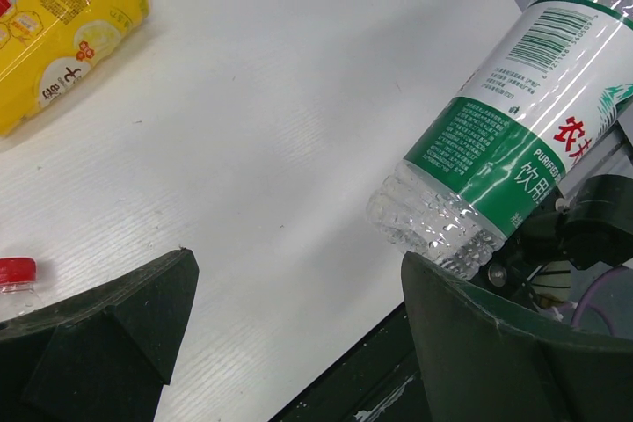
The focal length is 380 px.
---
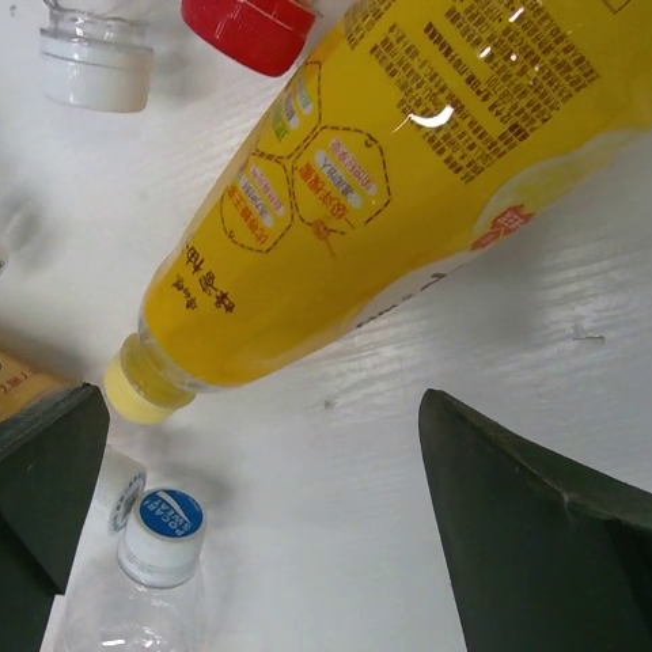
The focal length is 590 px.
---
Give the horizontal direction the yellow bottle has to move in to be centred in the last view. left
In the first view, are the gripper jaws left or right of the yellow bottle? right
